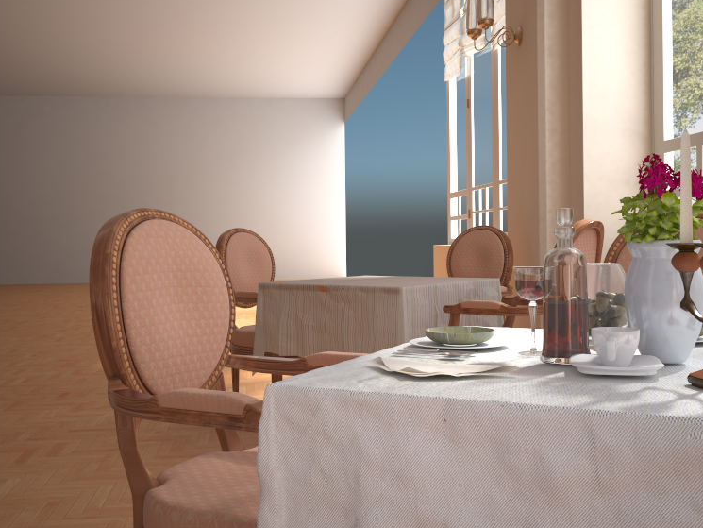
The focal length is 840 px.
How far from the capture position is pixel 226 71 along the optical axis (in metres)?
15.4

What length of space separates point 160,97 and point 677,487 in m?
18.2

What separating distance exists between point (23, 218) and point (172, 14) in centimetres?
814

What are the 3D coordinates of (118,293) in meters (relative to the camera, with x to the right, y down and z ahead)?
(-0.42, 0.05, 1.51)

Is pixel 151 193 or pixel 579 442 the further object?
pixel 151 193

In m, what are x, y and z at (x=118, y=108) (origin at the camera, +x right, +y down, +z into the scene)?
(-5.02, -3.35, 17.95)

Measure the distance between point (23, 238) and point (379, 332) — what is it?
16177mm

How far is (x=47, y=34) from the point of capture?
1251 centimetres

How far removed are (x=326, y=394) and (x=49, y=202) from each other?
59.2 ft

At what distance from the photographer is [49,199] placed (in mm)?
17838

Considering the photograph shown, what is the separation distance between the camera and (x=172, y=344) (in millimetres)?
1615

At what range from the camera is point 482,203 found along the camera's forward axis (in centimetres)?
717

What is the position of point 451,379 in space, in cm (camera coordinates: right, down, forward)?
(13, 15, 110)

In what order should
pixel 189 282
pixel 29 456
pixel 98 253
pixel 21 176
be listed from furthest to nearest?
pixel 21 176, pixel 29 456, pixel 189 282, pixel 98 253

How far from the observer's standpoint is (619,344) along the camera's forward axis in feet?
3.59

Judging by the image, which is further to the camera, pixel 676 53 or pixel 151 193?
pixel 151 193

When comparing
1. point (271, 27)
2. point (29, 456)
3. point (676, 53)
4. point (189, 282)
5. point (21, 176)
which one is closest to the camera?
point (189, 282)

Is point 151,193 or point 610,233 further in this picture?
point 151,193

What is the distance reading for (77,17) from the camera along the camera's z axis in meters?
11.6

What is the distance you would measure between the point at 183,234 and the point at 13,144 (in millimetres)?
17590

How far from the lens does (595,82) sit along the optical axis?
405 centimetres

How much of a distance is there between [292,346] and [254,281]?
82 cm

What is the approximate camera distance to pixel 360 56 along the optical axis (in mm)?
14257
